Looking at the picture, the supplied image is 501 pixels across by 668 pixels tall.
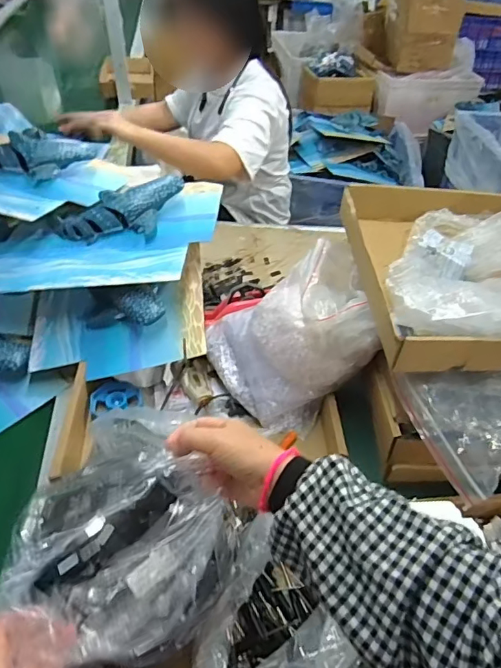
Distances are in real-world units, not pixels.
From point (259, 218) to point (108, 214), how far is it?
77.5 centimetres

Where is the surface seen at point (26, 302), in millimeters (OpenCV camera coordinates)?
(-375, -53, 881)

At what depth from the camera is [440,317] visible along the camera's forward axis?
1.873 ft

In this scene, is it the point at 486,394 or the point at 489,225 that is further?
the point at 489,225

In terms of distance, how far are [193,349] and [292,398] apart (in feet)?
0.541

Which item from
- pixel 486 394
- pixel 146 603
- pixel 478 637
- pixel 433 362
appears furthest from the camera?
pixel 433 362

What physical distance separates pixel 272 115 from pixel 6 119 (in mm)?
892

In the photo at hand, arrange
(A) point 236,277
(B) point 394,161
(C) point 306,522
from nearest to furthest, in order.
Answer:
(C) point 306,522
(A) point 236,277
(B) point 394,161

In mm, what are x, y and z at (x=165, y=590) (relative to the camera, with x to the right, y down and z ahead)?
(-70, 216, 424)

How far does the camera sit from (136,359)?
2.516 feet

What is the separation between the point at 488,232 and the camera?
72.7 cm

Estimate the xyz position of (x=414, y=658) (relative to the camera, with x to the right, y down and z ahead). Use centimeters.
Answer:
(10.8, 21.3, 31.4)

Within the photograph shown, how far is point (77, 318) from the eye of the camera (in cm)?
84.0

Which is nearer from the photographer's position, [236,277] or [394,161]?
[236,277]

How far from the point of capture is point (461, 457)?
0.555m

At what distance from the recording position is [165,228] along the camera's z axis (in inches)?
32.41

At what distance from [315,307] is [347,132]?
1782mm

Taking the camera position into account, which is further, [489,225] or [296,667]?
[489,225]

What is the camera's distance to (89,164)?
96.4cm

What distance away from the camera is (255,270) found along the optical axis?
3.732 feet

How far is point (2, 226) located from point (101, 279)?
26.1 centimetres

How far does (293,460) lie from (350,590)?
109mm

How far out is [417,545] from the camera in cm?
32.5
